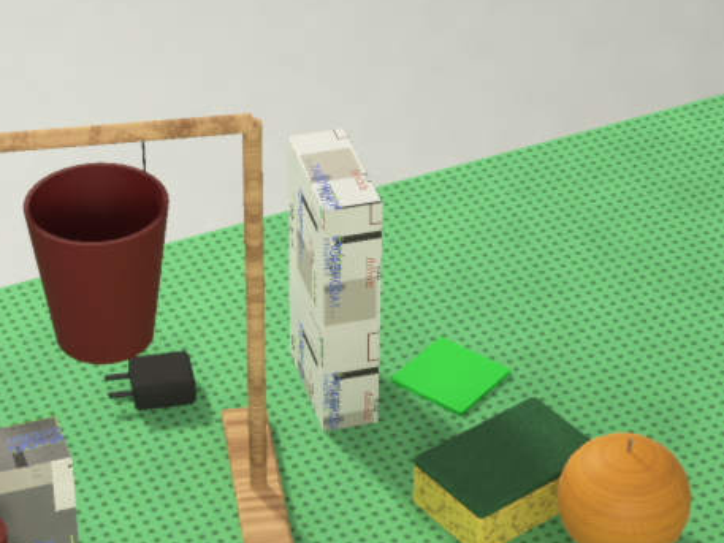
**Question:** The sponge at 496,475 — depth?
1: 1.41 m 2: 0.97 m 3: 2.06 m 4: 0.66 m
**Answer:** 1: 1.41 m

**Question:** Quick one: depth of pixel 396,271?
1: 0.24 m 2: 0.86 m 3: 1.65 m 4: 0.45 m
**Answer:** 3: 1.65 m

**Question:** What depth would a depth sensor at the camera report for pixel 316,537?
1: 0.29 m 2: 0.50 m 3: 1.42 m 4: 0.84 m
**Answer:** 3: 1.42 m

